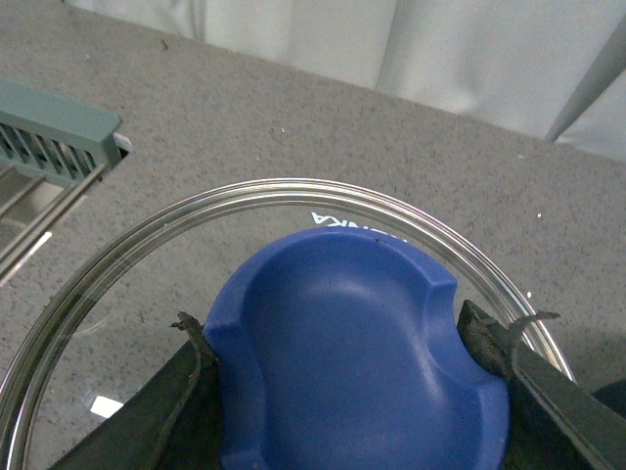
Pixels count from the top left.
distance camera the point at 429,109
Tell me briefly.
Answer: The distance between the lens and the point at 429,109 is 40.7 centimeters.
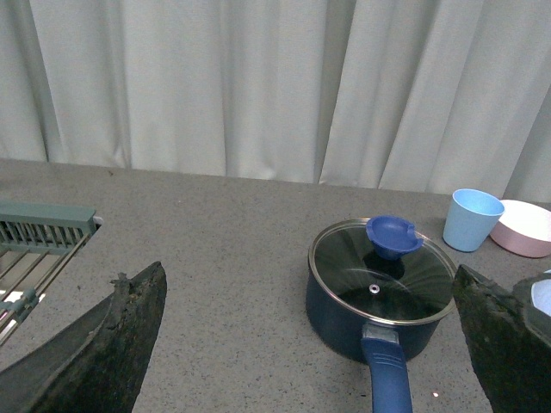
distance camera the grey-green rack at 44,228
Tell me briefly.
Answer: The distance between the lens and the grey-green rack at 44,228 is 59.9 centimeters.
